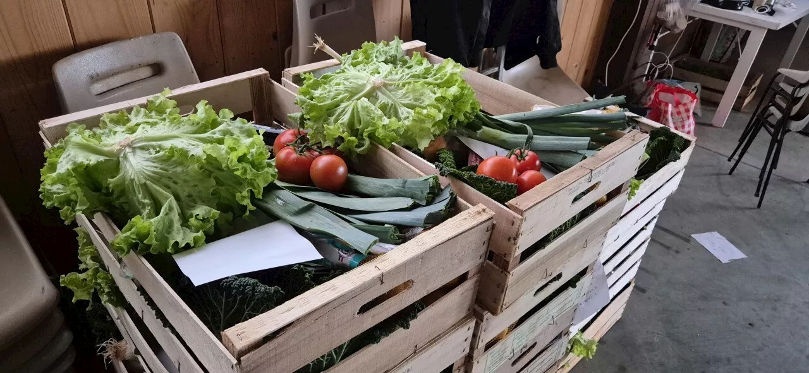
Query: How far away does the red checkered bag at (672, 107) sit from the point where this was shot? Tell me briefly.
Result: Approximately 216.8cm.
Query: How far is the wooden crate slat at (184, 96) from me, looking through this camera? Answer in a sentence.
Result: The camera is 96.7cm from the wooden crate slat at (184, 96).
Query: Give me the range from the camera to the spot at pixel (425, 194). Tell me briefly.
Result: Roughly 76.8cm.
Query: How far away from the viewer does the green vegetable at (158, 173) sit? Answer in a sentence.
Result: Its depth is about 72.8cm.
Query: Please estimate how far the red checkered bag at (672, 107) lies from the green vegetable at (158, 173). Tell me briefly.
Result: Around 188.0cm, point to point.
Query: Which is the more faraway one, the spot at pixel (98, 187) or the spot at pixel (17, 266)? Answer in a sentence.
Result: My answer is the spot at pixel (17, 266).
